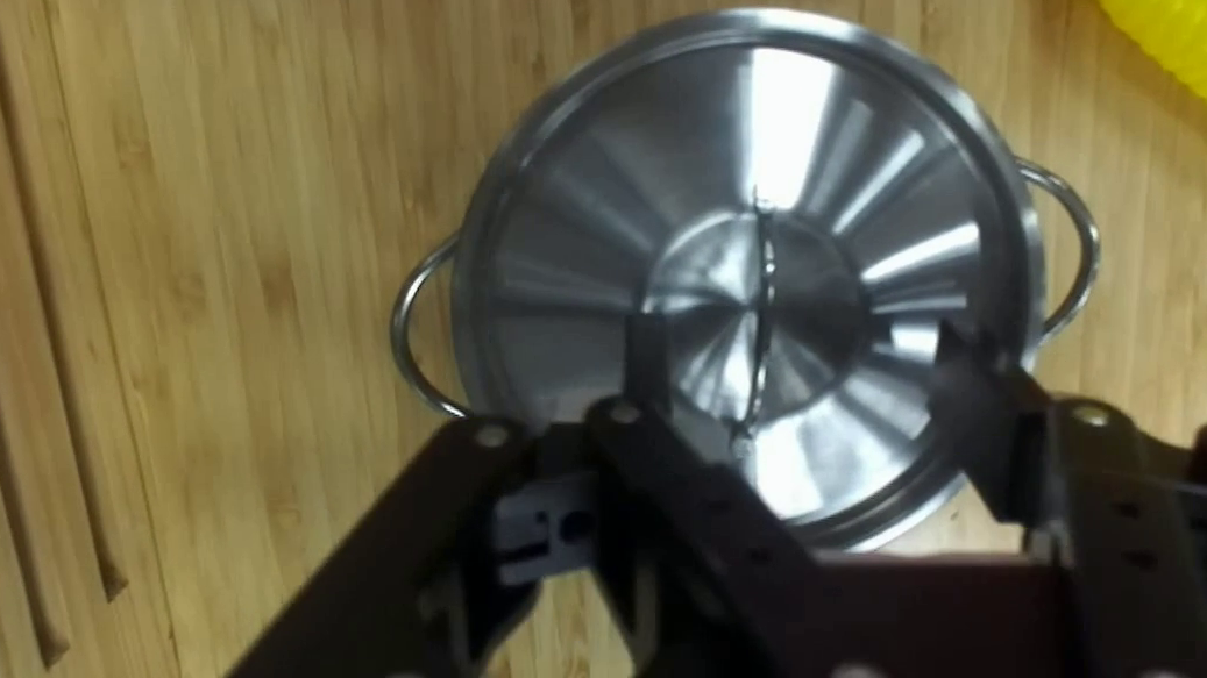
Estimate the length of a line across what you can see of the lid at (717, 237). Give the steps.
True size ≈ 9.1 cm
Edge pixels: (501, 150), (937, 326)
Size in pixels = √((937 − 501)² + (326 − 150)²) = 470 px
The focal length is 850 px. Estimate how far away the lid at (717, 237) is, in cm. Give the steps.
Distance = focal length × true size / size in pixels = 850 × 9.1 / 470 = 16.5 cm
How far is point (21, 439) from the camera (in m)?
0.229
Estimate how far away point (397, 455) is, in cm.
24.0
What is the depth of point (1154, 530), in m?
0.092
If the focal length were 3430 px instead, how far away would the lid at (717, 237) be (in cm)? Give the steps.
Distance = focal length × true size / size in pixels = 3430 × 9.1 / 470 = 66.4 cm
